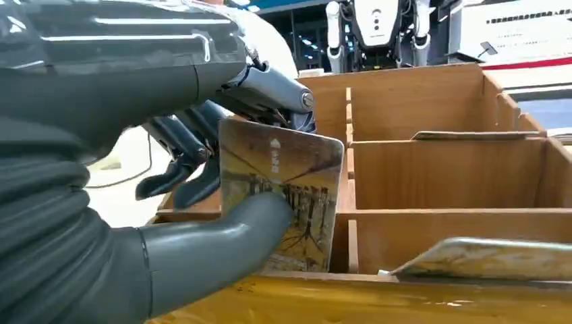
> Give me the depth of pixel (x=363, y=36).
Close to 186.3 centimetres.
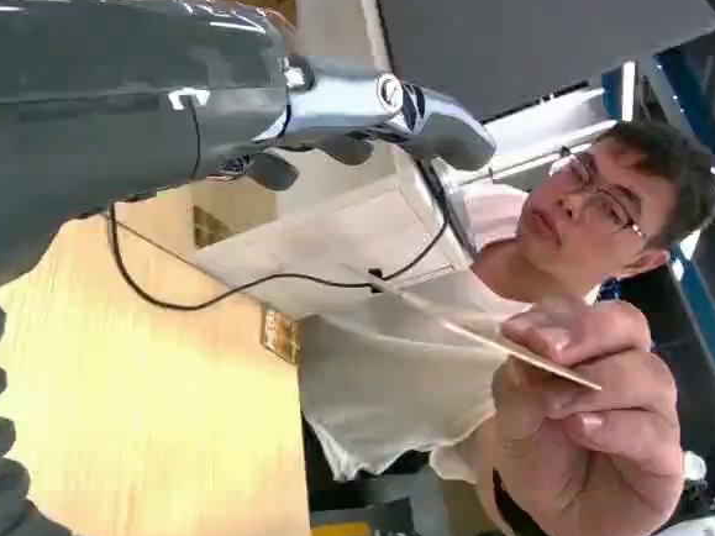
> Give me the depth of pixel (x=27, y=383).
Close to 34.6 centimetres.
